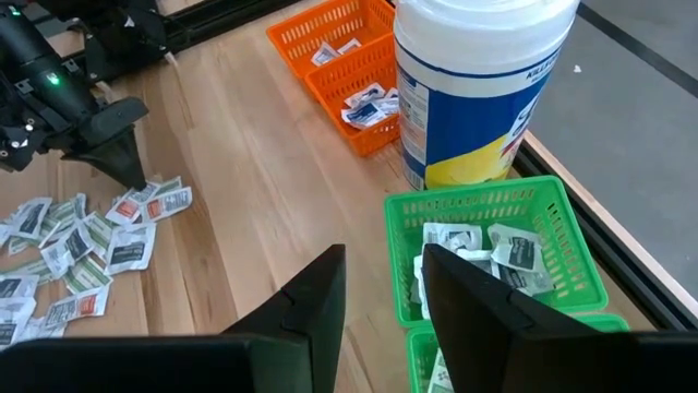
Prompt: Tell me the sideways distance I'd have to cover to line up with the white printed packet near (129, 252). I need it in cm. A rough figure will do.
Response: 26 cm left

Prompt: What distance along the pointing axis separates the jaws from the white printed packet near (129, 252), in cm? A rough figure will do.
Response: About 24 cm

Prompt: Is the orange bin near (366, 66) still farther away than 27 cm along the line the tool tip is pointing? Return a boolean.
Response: True

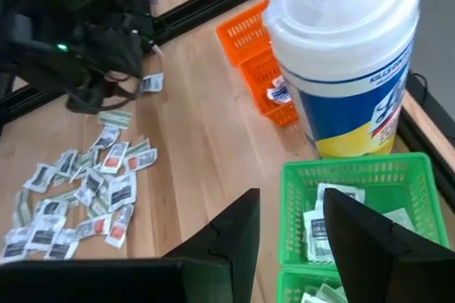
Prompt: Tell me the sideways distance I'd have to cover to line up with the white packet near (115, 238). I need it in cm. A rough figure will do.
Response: 24 cm left

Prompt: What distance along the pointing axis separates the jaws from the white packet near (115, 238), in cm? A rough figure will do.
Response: About 23 cm

